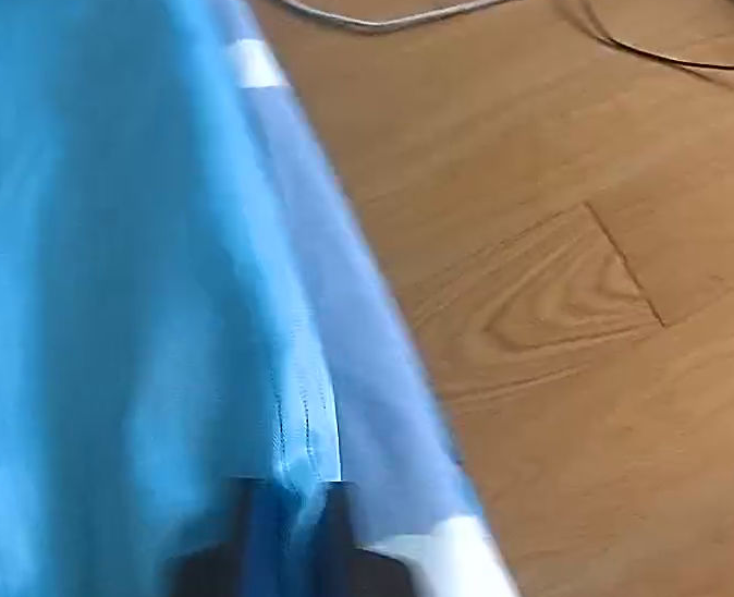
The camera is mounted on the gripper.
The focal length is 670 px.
point (571, 385) depth value = 43.9 cm.
direct distance point (701, 571)–point (644, 303) = 18.6 cm.
point (701, 571) depth = 36.8 cm.
point (429, 13) depth value = 60.6 cm.
greater camera distance (point (48, 555), point (644, 303)) = Point (644, 303).
spatial distance point (429, 13) to point (48, 555) = 59.0 cm.
